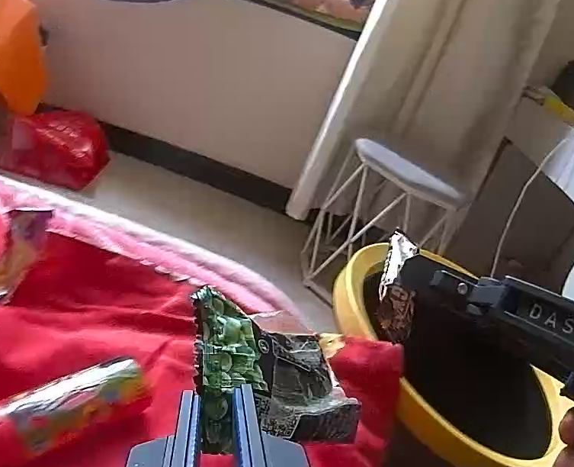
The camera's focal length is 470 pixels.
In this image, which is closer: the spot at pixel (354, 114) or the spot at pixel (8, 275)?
the spot at pixel (8, 275)

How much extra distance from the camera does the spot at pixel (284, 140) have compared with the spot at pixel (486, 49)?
approx. 0.31 m

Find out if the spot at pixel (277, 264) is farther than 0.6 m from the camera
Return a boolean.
true

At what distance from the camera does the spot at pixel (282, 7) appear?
approx. 1.32 m

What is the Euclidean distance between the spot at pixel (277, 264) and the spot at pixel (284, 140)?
approx. 0.42 m

